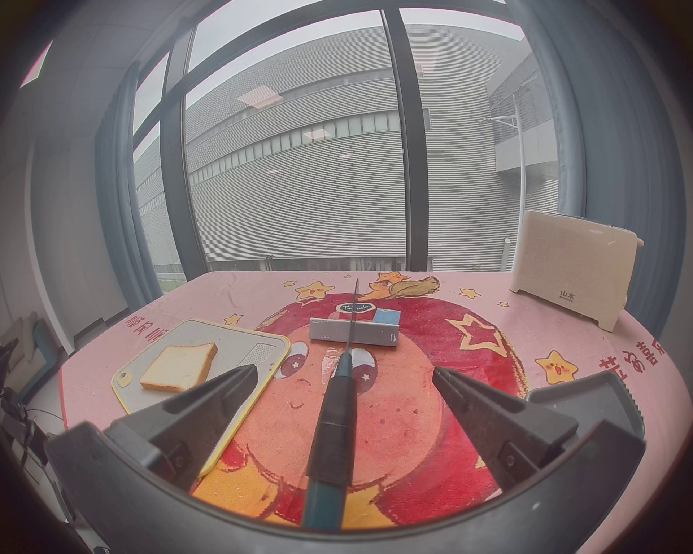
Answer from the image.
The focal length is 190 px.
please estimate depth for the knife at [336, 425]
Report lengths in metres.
Looks like 0.088 metres.

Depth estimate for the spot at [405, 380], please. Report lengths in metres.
Maybe 0.177 metres.

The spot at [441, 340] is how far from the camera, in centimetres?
About 22.3 centimetres from the camera.

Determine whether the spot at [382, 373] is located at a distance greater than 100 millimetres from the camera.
Yes.

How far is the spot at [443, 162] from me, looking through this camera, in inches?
Roughly 24.9 inches.

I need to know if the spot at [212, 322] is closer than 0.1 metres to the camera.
No.

